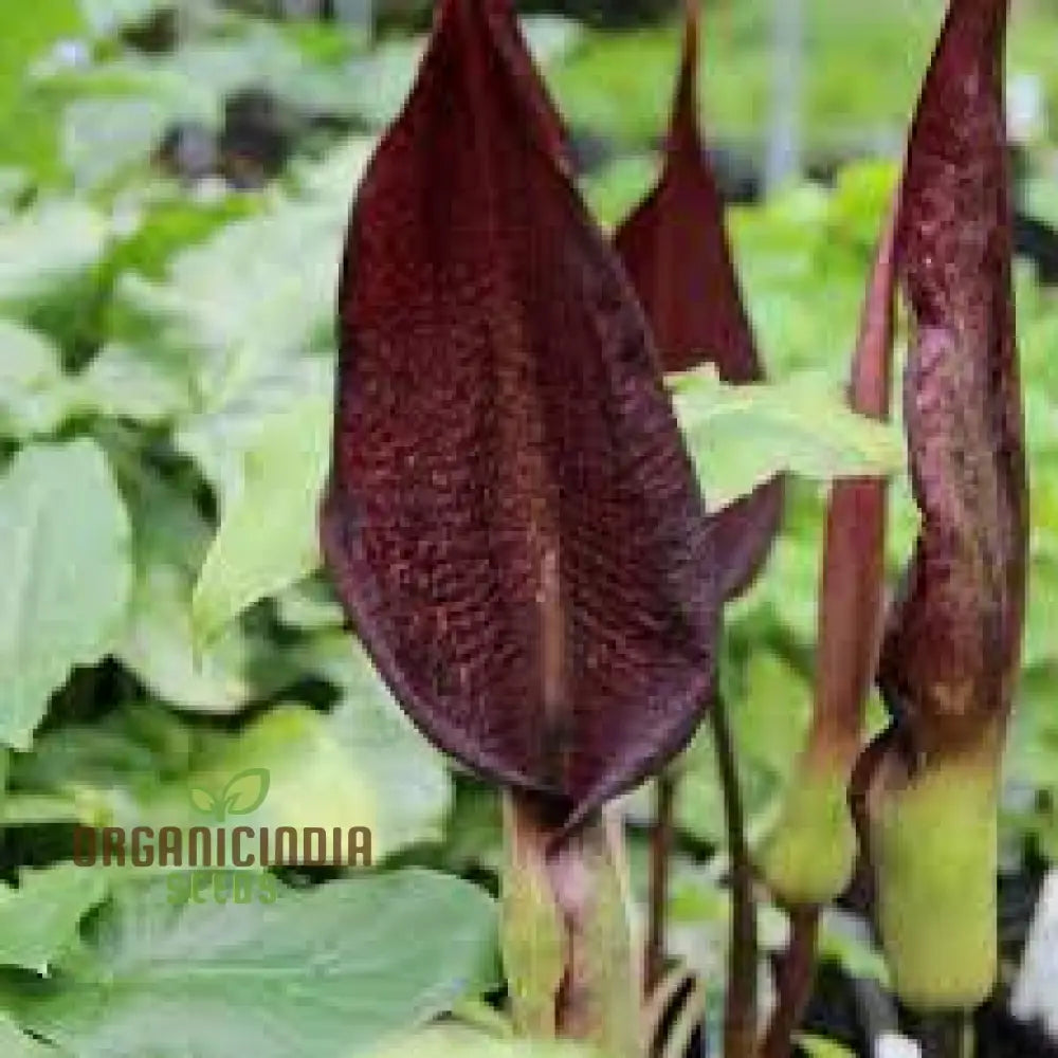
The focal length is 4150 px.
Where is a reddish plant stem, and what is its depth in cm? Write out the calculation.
Position in the image: (659, 877)
Opposite edges: (649, 993), (666, 771)
Apparent size = √((666 − 649)² + (993 − 771)²) = 223 px
Physical size ≈ 7.3 cm
Depth = focal length × physical size / apparent size = 4150 × 7.3 / 223 = 135.9 cm
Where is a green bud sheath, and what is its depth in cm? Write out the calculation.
Position in the image: (844, 642)
Opposite edges: (807, 901), (892, 230)
Apparent size = √((892 − 807)² + (901 − 230)²) = 676 px
Physical size ≈ 19.0 cm
Depth = focal length × physical size / apparent size = 4150 × 19.0 / 676 = 116.6 cm
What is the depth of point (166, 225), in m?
1.807
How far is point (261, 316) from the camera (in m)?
1.672
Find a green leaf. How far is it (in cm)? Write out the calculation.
Position in the image: (339, 771)
Opposite edges: (212, 756), (449, 782)
Apparent size = √((449 − 212)² + (782 − 756)²) = 238 px
Physical size ≈ 8.1 cm
Depth = focal length × physical size / apparent size = 4150 × 8.1 / 238 = 141.2 cm
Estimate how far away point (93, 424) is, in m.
1.568
